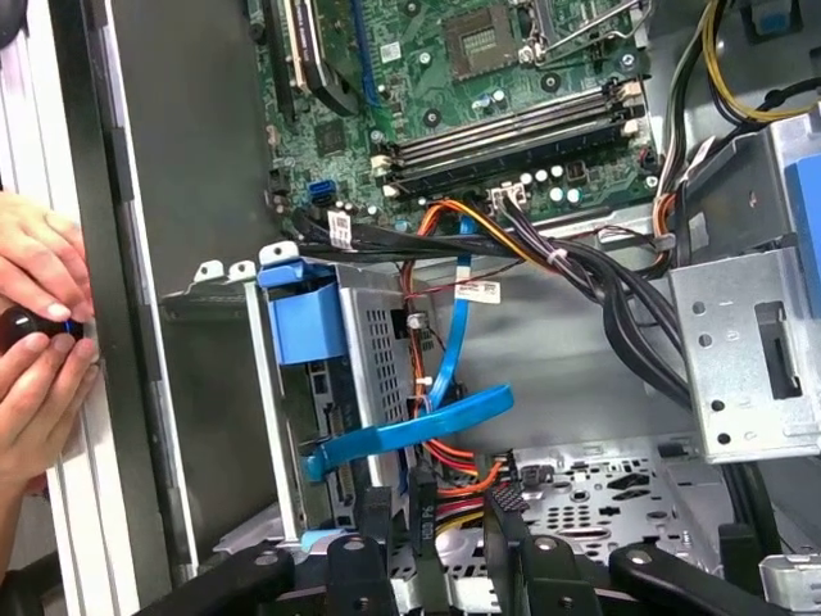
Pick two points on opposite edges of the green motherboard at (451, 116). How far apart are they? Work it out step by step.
Actual size ≈ 24.9 cm
Edge pixels: (266, 116), (644, 116)
Size in pixels = 644 - 266 = 378 px
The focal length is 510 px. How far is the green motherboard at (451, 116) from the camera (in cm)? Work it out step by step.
Distance = focal length · actual size / size in pixels = 510 · 24.9 / 378 = 33.6 cm
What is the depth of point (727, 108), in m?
0.255
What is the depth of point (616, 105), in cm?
28.5
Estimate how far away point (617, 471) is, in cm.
28.5
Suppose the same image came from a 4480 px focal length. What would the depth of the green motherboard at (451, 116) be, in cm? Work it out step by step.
Distance = focal length · actual size / size in pixels = 4480 · 24.9 / 378 = 295.1 cm
